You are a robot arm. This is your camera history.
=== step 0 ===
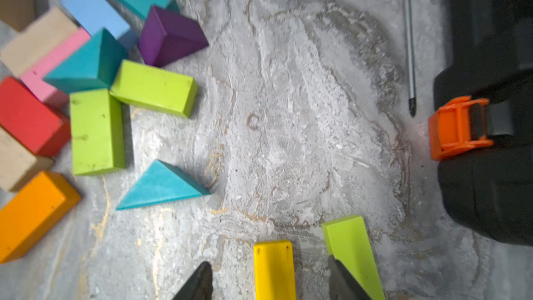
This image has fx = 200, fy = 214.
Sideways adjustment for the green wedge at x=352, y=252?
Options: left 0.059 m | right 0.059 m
right 0.059 m
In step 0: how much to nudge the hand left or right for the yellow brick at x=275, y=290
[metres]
Right 0.002 m.
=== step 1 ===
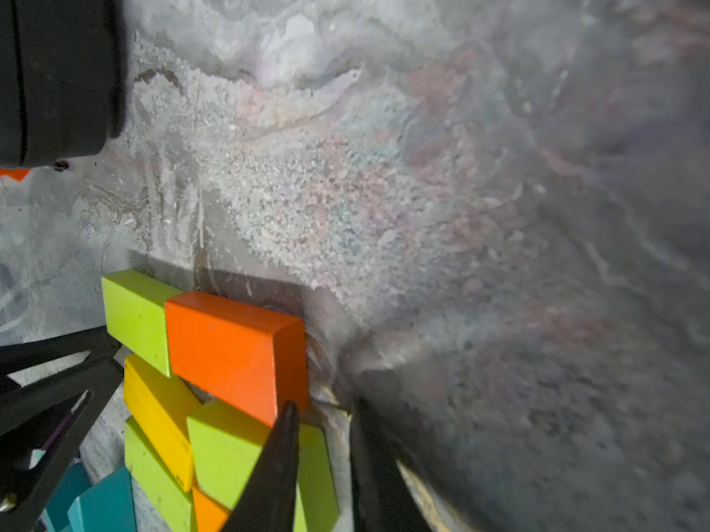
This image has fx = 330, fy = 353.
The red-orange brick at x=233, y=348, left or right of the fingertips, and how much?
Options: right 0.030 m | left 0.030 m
left 0.030 m
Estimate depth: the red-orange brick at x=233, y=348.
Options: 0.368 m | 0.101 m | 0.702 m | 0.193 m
0.101 m
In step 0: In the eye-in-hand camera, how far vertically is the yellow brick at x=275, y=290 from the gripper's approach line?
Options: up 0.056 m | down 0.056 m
down 0.056 m
